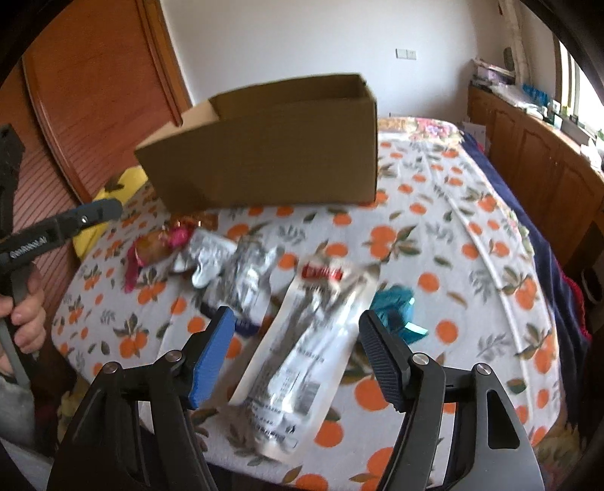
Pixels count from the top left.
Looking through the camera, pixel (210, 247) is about 9 inches away.
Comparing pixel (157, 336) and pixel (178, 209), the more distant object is pixel (178, 209).
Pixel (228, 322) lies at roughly 4 inches from the camera.
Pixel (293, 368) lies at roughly 5 inches from the camera.
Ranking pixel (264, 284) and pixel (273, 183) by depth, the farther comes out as pixel (273, 183).
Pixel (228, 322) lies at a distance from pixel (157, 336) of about 6 inches.
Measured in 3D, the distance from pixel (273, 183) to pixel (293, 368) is 8 inches.
